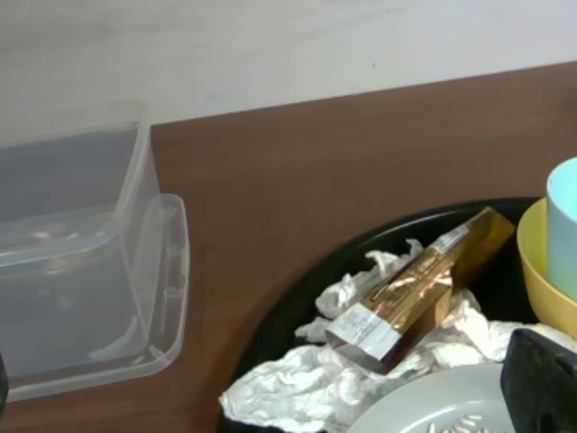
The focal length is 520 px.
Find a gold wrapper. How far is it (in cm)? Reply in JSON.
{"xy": [381, 327], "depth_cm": 25.5}
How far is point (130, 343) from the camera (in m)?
0.314
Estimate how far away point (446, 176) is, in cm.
43.0
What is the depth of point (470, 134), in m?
0.483
